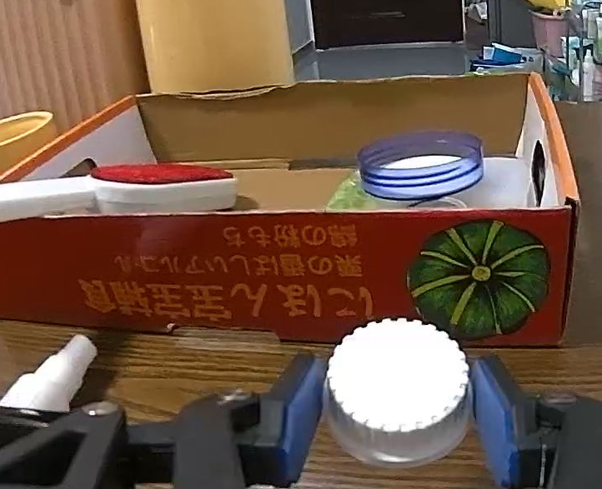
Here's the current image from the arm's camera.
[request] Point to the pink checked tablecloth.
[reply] This photo doesn't show any pink checked tablecloth.
[request] depth of point column 303, row 487
Report lengths in m.
[reply] Depth: 0.216 m.
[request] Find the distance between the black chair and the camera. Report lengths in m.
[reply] I can't spot any black chair.
